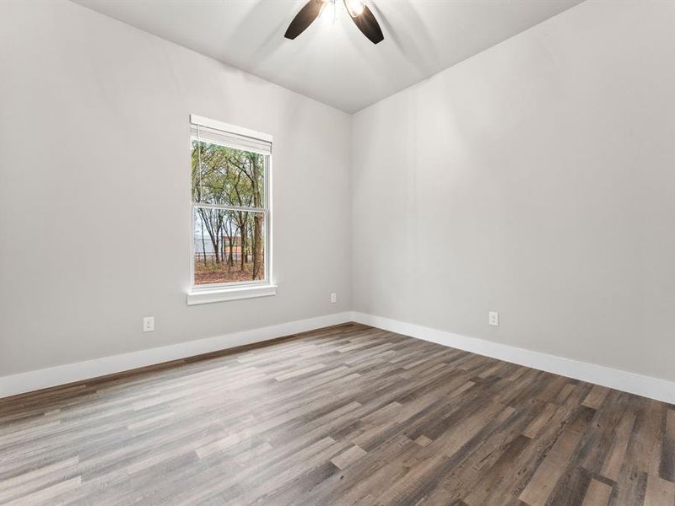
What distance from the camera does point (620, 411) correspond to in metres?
1.94

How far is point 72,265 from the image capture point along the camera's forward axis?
256cm

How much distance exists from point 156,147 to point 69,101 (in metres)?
0.61

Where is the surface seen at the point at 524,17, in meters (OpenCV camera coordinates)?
(1.49, -1.87, 2.53)

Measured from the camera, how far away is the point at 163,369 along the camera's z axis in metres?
2.76

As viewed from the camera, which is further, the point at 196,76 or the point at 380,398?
the point at 196,76

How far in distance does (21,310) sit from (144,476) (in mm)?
1700

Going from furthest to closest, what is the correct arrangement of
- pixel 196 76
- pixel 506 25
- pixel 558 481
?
1. pixel 196 76
2. pixel 506 25
3. pixel 558 481

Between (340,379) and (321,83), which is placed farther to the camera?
(321,83)

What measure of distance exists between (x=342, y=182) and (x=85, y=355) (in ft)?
10.3

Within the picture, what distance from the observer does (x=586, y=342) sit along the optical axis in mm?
2391

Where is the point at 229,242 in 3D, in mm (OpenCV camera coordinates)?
(-1118, -110, 3473)

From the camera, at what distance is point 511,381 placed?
7.93 feet

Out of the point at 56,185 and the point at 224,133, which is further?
the point at 224,133

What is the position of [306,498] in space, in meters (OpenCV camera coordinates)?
(-0.12, 1.00, 1.34)

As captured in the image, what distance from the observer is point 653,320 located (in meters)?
2.11

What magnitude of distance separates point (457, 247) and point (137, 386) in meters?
2.95

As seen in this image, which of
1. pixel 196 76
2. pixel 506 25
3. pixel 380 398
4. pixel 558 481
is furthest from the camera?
pixel 196 76

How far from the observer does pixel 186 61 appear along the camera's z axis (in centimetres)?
306

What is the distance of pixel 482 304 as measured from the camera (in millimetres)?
3034

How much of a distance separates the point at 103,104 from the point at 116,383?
2158mm

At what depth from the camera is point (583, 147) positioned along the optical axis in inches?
94.3

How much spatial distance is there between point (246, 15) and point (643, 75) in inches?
114
